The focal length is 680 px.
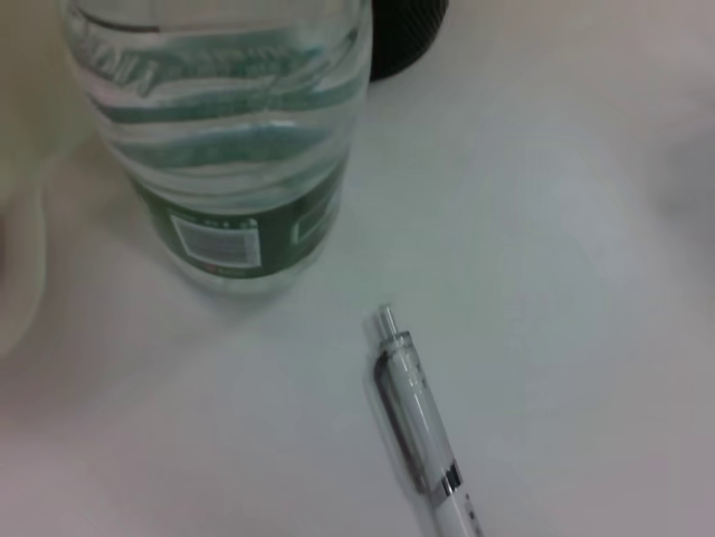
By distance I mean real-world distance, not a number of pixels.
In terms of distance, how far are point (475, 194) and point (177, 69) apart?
15.0 centimetres

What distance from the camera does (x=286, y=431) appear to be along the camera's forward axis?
0.22 metres

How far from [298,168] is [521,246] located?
0.402 feet

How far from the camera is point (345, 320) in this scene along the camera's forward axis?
23.0 cm

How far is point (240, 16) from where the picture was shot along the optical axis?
0.11m

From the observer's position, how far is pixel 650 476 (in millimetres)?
226

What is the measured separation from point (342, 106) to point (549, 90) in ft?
0.50

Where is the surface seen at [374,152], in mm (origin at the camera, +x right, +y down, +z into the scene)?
(9, -43, 249)

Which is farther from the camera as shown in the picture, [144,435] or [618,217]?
[618,217]

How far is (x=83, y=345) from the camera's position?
0.720 feet

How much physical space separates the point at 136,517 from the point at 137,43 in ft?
0.48

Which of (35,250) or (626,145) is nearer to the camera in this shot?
(35,250)

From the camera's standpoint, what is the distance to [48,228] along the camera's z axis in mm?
229

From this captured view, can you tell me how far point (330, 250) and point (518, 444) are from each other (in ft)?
0.30

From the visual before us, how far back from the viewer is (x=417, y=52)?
0.25 m

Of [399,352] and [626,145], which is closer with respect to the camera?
[399,352]

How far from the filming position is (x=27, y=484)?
8.13 inches

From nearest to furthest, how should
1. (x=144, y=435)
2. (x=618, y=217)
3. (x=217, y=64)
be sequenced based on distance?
(x=217, y=64)
(x=144, y=435)
(x=618, y=217)

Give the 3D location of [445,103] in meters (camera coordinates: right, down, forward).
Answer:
(0.036, -0.063, 0.257)

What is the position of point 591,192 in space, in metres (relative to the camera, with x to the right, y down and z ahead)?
(0.089, -0.029, 0.253)

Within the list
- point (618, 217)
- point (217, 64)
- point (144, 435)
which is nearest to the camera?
point (217, 64)

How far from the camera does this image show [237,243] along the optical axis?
0.17m

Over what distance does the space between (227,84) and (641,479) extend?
0.611 ft
